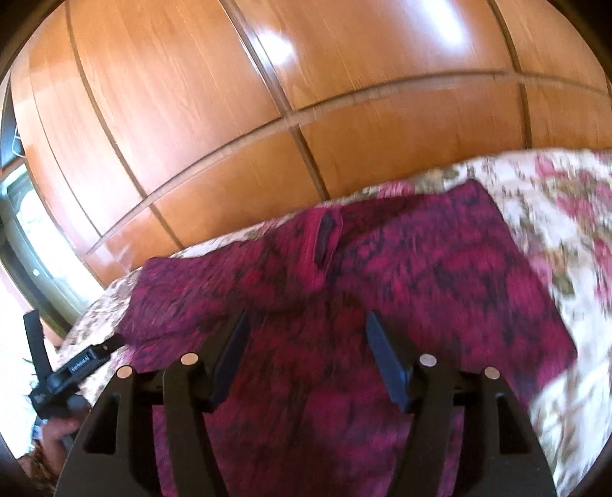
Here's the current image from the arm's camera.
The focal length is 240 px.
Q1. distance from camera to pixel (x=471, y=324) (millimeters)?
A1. 91

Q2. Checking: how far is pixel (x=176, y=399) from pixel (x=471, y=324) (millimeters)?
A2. 125

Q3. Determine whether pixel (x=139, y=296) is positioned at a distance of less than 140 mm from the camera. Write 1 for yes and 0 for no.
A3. 0

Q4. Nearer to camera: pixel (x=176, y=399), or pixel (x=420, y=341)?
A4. pixel (x=176, y=399)

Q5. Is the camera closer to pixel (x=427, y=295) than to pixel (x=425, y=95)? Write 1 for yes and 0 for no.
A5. 1

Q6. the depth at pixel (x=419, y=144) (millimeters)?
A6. 276

